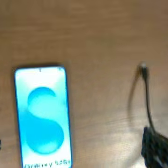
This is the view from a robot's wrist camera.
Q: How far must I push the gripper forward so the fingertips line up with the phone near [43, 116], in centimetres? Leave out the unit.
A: 10.8
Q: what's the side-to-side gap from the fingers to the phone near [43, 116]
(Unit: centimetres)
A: 4.0 to the left
